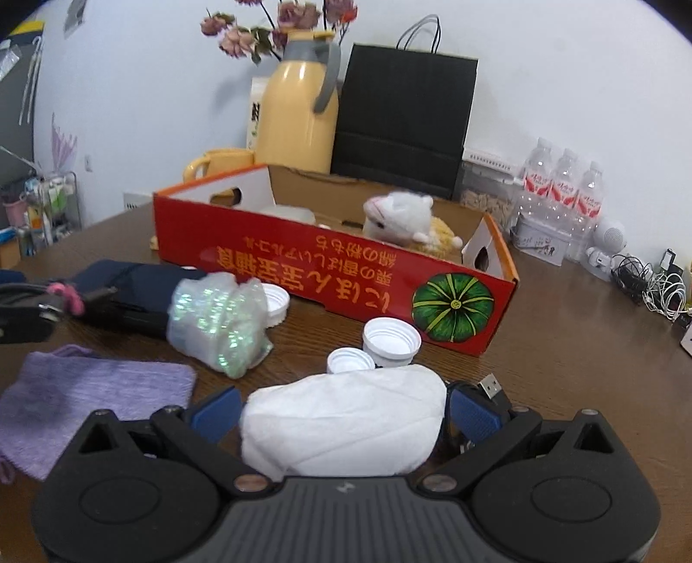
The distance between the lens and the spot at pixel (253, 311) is 18 cm.
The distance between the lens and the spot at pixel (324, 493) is 5 cm.
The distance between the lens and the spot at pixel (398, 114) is 52 cm.
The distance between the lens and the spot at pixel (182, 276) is 21 cm.
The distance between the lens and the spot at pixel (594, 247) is 53 cm.
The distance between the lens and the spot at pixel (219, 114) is 75 cm.
